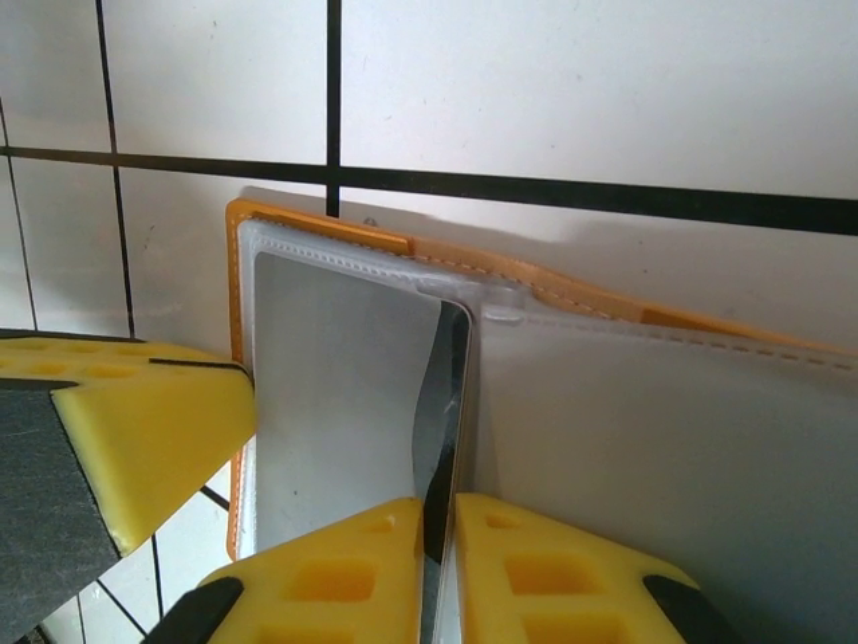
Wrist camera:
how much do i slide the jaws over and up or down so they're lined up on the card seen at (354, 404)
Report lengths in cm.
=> left by 1.7cm, up by 1.3cm
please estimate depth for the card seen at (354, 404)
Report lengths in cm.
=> 10.4cm
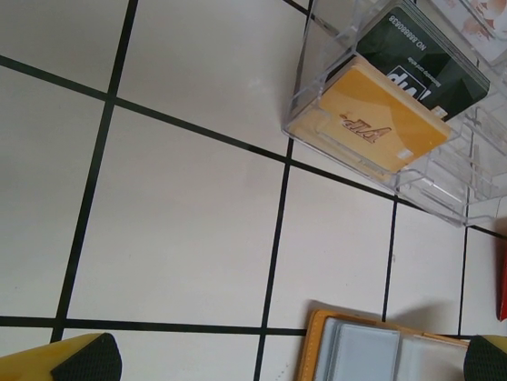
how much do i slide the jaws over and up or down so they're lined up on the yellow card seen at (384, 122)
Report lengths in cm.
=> right by 5.4cm, up by 3.1cm
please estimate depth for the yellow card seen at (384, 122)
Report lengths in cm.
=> 20.8cm
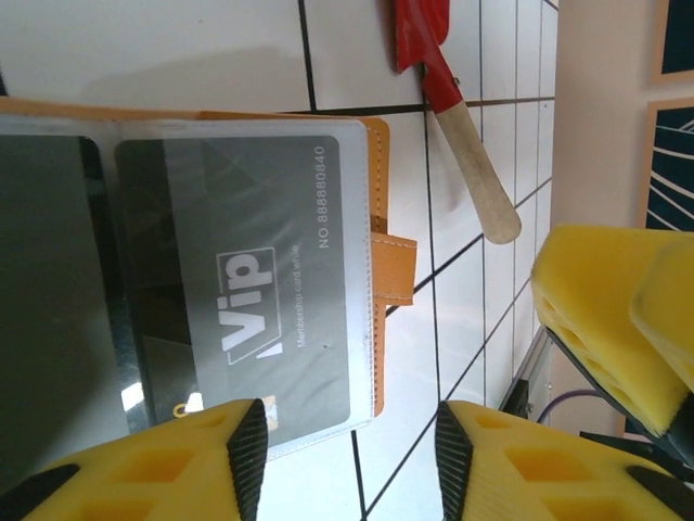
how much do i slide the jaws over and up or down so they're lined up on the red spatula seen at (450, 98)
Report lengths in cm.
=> right by 5.4cm, up by 5.0cm
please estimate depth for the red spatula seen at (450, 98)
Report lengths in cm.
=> 22.7cm
